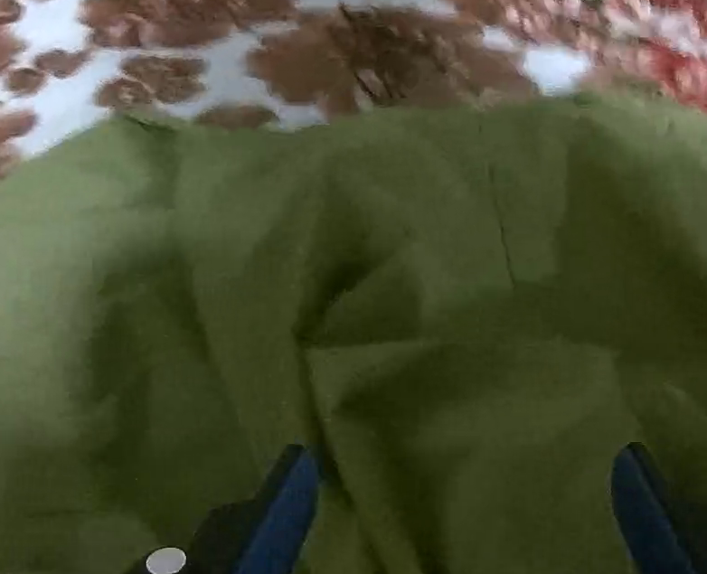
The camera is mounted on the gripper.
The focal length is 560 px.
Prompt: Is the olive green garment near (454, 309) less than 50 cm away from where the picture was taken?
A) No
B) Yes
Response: B

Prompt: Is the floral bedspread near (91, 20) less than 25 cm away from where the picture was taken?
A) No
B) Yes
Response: A

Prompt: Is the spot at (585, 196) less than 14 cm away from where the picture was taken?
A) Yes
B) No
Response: B

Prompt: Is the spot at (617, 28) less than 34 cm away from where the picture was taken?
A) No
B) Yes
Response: A

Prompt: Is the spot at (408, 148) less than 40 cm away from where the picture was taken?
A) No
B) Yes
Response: B

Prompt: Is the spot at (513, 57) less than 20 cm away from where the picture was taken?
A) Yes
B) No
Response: B

